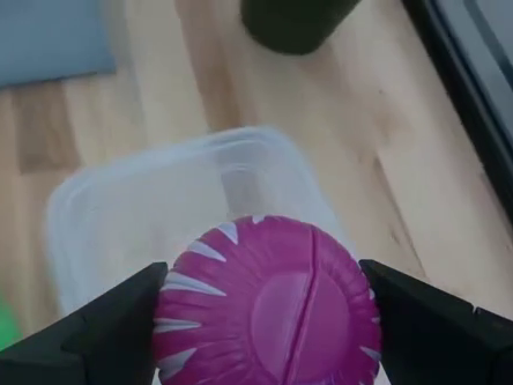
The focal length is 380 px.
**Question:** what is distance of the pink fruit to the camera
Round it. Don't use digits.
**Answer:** eight centimetres

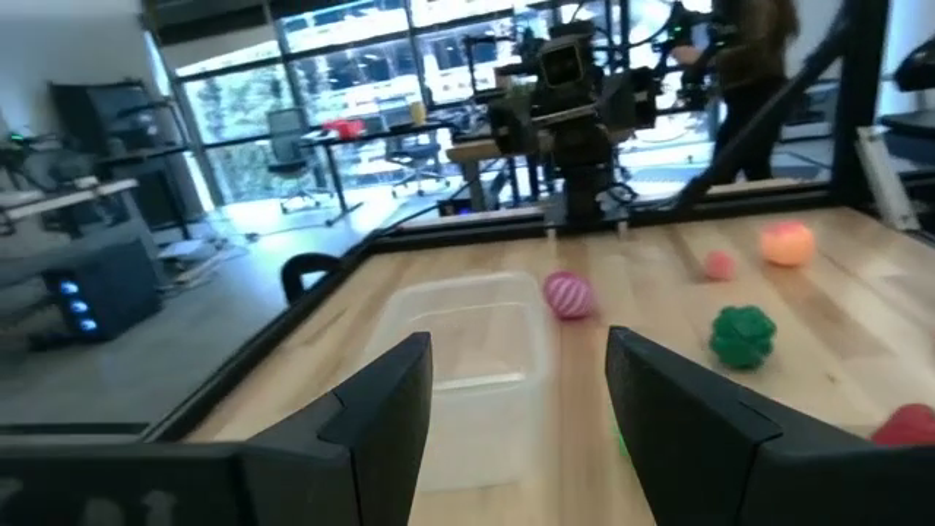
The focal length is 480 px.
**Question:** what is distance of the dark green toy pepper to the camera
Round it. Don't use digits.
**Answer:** thirty-six centimetres

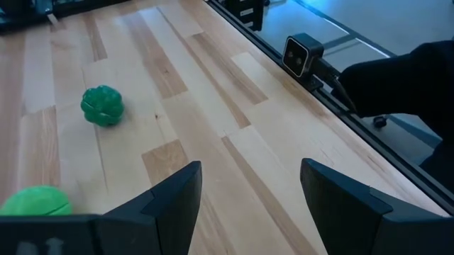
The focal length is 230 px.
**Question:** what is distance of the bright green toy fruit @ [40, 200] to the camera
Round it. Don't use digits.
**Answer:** twenty centimetres

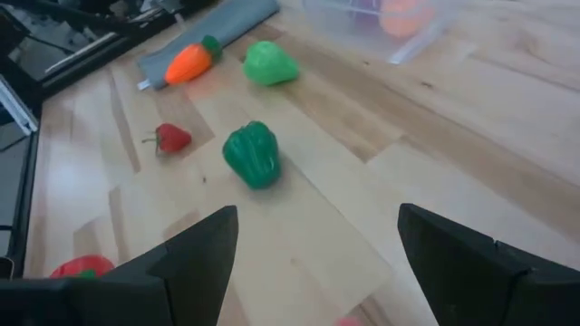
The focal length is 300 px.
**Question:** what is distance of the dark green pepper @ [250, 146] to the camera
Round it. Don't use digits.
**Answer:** twenty-four centimetres

